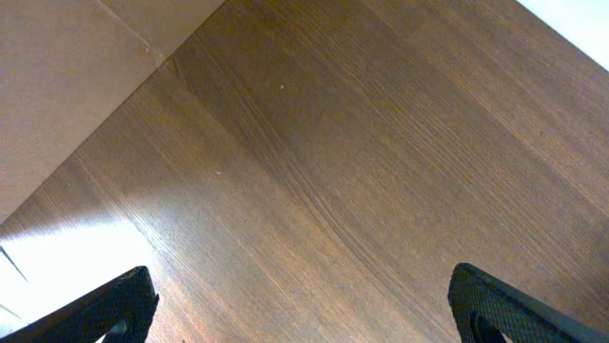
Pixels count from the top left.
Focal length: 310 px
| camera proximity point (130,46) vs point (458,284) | point (458,284) |
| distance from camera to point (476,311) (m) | 0.08 |
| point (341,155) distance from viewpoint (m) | 0.44 |
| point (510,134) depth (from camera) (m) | 0.42 |
